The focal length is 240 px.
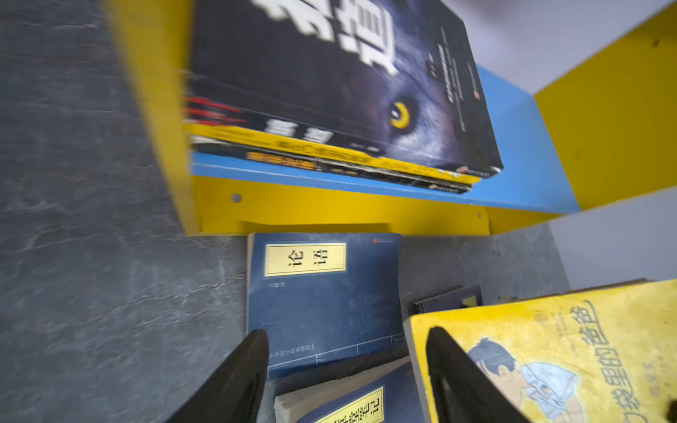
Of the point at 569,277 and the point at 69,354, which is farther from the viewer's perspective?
the point at 569,277

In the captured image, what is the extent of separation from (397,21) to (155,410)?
32.9 centimetres

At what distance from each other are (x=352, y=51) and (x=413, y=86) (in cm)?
4.7

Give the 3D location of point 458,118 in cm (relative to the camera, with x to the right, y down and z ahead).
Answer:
(8.7, -6.3, 17.7)

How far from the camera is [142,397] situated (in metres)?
0.187

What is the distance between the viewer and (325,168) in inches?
5.96

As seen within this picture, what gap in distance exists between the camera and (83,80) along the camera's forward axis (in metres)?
0.234

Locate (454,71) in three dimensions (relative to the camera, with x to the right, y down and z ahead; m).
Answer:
(0.089, -0.101, 0.188)

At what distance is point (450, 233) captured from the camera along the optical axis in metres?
0.407

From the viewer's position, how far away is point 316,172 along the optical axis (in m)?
0.154

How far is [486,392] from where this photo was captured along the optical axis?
6.3 cm

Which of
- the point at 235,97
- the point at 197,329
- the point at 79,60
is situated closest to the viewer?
the point at 235,97

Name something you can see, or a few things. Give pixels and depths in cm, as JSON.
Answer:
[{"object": "black book", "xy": [329, 73], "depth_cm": 12.4}]

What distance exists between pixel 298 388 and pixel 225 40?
0.272 metres

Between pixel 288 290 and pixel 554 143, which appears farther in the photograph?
pixel 554 143

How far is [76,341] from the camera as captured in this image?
18.0 cm

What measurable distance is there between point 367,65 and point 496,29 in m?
0.514

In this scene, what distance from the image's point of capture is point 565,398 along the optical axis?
17.4 cm
